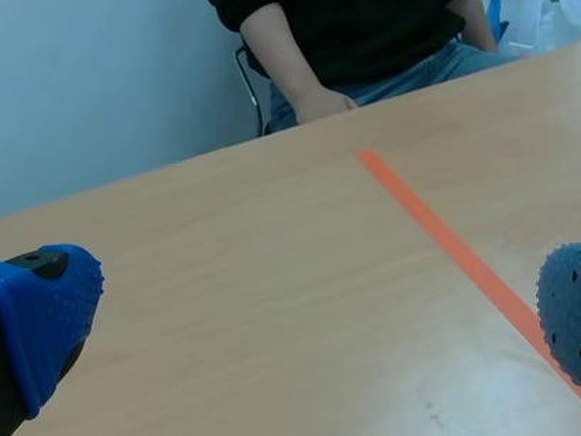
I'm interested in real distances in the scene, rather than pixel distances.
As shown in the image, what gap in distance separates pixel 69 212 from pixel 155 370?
0.834 feet

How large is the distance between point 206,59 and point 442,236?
2.342 ft

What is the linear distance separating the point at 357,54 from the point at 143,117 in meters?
0.399

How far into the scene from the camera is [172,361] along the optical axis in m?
0.404

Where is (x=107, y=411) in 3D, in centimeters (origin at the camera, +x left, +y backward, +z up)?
(12.7, -37.7, -13.5)

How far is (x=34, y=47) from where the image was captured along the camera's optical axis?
85.4cm

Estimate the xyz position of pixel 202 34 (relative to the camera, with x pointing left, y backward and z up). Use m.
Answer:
(0.161, -1.020, 0.334)

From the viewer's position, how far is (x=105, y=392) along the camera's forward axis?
389 mm

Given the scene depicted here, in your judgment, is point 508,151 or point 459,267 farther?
point 508,151

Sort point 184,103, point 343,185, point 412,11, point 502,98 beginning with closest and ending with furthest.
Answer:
point 343,185
point 502,98
point 412,11
point 184,103

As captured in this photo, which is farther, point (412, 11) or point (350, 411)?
point (412, 11)

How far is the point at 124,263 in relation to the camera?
50.1 centimetres

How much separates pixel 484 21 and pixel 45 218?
0.953 metres

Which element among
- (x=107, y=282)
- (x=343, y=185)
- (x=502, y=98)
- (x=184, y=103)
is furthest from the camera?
(x=184, y=103)

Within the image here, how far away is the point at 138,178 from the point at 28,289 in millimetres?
544

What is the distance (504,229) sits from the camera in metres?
0.468

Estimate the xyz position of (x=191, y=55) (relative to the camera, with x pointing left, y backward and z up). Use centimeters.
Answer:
(18.3, -102.3, 29.7)

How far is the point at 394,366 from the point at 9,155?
2.520ft

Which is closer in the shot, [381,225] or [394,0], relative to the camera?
[381,225]

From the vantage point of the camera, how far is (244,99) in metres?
1.136

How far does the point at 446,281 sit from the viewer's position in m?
0.430

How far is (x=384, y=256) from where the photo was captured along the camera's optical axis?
462mm

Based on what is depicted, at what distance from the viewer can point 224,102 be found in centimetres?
110.9
